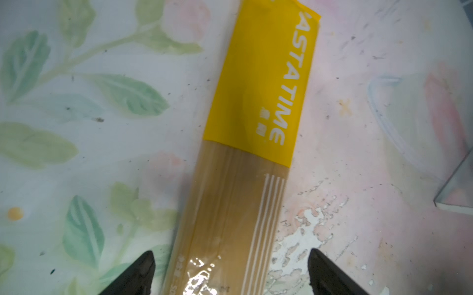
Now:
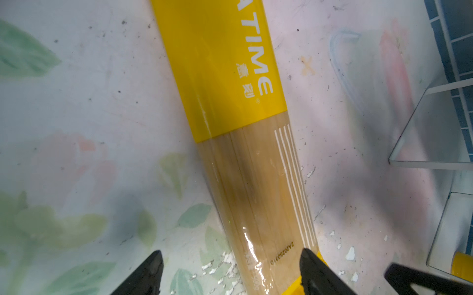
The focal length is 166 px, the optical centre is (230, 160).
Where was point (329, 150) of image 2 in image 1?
[364, 184]
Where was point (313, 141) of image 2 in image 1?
[347, 174]
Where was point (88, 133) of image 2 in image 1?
[179, 153]
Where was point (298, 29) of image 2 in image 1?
[337, 77]
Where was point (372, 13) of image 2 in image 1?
[415, 59]
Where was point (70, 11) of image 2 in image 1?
[180, 75]
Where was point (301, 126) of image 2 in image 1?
[336, 159]
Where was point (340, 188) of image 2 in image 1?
[374, 222]
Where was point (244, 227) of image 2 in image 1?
moved
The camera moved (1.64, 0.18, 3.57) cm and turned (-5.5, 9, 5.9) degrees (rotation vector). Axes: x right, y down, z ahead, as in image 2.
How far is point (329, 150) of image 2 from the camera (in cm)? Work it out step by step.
In image 1: (364, 184)
Lens distortion: small
Without the rotation = (364, 184) rotated by (5.5, -9, -5.9) degrees = (326, 155)
Parallax in y = 155 − 150 = 5 px, too small to triangulate
Depth ≈ 19.8 cm
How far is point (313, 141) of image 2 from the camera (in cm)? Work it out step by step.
In image 1: (347, 174)
Lens distortion: small
Without the rotation = (347, 174) rotated by (5.5, -9, -5.9) degrees = (312, 148)
Parallax in y = 148 − 141 = 7 px, too small to triangulate
Depth ≈ 18.5 cm
